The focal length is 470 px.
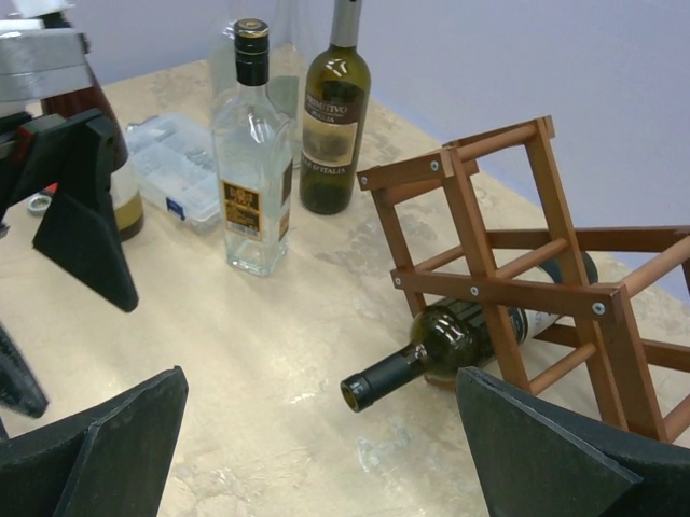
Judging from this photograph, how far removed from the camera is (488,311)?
38.3 centimetres

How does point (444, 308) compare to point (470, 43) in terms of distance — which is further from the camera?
point (470, 43)

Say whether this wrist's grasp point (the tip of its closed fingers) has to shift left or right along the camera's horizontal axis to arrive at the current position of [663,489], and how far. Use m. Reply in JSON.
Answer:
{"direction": "right", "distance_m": 0.048}

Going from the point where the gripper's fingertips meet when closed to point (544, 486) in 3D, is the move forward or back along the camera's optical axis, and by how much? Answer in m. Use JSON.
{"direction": "back", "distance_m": 0.056}

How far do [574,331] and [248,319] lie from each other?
0.336 metres

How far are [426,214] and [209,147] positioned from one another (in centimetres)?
32.6

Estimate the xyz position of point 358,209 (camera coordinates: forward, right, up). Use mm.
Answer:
(662, 18, 69)

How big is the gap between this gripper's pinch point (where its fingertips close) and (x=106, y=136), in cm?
20.5

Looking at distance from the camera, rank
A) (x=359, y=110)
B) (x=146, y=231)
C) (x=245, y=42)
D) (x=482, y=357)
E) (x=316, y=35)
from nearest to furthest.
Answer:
(x=245, y=42) < (x=482, y=357) < (x=359, y=110) < (x=146, y=231) < (x=316, y=35)

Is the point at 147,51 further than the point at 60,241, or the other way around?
the point at 147,51

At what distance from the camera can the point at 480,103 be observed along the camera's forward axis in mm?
736

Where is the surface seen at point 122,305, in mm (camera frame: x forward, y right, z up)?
(307, -150, -31)

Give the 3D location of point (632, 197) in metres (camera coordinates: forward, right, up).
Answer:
(0.625, 0.377, 0.080)

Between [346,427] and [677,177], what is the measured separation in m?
0.496

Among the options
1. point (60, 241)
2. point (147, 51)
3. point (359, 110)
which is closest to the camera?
point (60, 241)

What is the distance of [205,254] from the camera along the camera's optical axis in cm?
57.3

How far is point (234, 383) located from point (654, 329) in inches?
19.96

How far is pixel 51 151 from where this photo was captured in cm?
24.4

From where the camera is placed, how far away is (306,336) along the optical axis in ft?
1.679

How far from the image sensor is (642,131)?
586 mm

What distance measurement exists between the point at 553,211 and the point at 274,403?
317mm

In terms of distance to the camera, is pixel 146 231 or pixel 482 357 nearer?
pixel 482 357

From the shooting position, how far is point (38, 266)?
531mm

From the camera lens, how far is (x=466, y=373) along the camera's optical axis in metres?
0.137

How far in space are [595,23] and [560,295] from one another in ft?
1.434

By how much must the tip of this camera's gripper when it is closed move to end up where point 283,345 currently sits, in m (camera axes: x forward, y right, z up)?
(0.355, -0.060, -0.056)

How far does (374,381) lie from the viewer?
0.385m
